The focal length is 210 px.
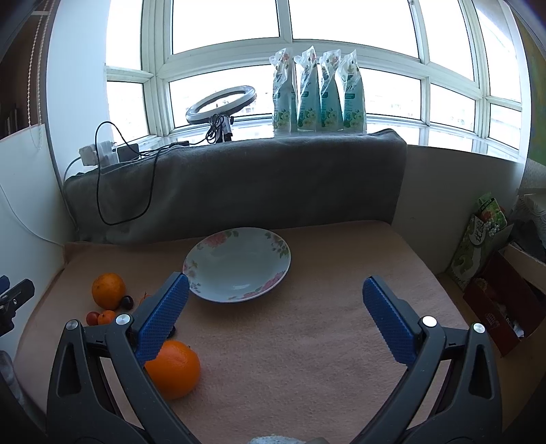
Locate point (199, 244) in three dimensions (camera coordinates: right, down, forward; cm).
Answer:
(-13.8, 5.4, 37.1)

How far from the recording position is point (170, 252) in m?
0.395

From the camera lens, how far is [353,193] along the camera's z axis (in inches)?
15.39

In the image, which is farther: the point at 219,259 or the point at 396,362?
the point at 219,259

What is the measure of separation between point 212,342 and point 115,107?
96.2 centimetres

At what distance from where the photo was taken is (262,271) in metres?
0.331

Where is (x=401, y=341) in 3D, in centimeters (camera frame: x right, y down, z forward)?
(5.1, 5.0, 6.1)

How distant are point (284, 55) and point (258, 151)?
0.932ft

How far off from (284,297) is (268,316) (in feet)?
0.132

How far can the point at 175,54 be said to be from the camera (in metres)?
0.788

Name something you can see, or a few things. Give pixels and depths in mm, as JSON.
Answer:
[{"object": "flowered plate", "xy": [218, 294], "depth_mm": 286}, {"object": "orange", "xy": [176, 371], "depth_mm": 149}]

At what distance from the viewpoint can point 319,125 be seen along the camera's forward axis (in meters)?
0.501

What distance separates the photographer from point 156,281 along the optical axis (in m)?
0.327

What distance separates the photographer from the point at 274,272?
1.025ft

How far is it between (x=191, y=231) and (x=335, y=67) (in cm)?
51.9

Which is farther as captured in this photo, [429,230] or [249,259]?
[429,230]

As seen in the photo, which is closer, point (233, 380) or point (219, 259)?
point (233, 380)

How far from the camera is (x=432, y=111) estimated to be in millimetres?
982
